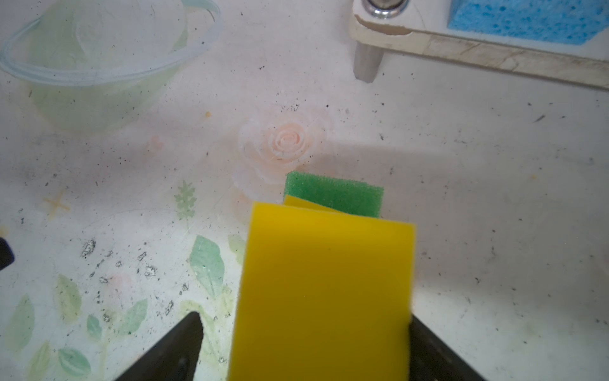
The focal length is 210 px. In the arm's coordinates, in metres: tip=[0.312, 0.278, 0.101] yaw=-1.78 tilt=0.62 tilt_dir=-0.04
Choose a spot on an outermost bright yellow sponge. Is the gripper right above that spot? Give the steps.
Outermost bright yellow sponge: at (326, 280)
Spot straight below the gripper: (296, 324)
Offset right in the picture ≈ 0.014 m
Offset up in the picture ≈ 0.018 m
Picture right, in the arm's axes = (cos(yaw), sin(yaw)) = (cos(-1.78), sin(-1.78)) = (-0.208, -0.978)
Picture up, in the arm's axes = (-sin(yaw), cos(yaw)) = (0.978, -0.208)
Move = offset right × picture right + offset up × picture up = 0.014 × (-0.208, -0.978) + 0.018 × (0.978, -0.208) = (0.015, -0.017) m
New position = tip + move = (0.312, 0.278) + (0.015, -0.017) = (0.327, 0.261) m
Distance to move = √(0.015² + (-0.017)²) = 0.023 m
Lined up (within 0.02 m)? 0.023 ≥ 0.02, so no
